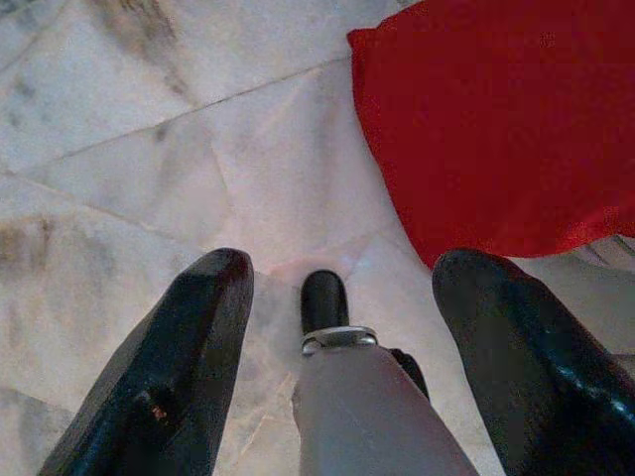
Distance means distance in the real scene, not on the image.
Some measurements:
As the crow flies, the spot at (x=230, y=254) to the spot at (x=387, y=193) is 0.545 metres.
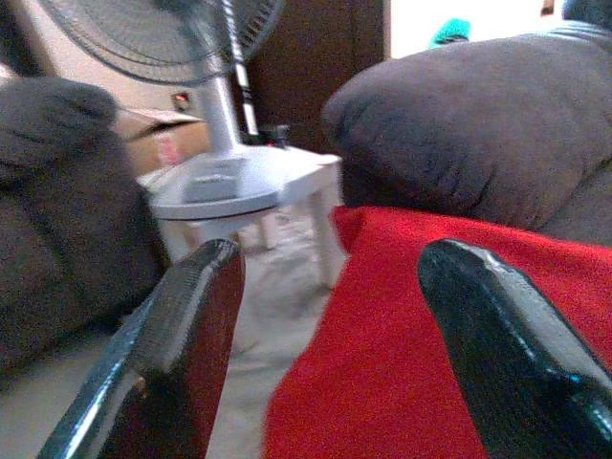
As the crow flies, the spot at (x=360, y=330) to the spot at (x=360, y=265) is 0.065 metres.
